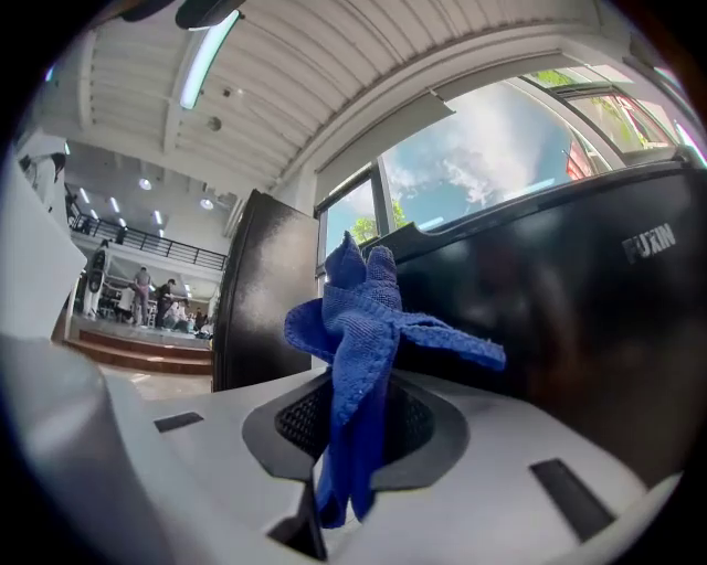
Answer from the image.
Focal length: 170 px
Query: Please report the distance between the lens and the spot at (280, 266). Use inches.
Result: about 27.9 in
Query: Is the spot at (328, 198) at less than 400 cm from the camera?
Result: yes
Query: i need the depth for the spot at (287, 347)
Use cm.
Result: about 65.7 cm
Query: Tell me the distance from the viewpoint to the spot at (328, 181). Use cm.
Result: about 180.6 cm
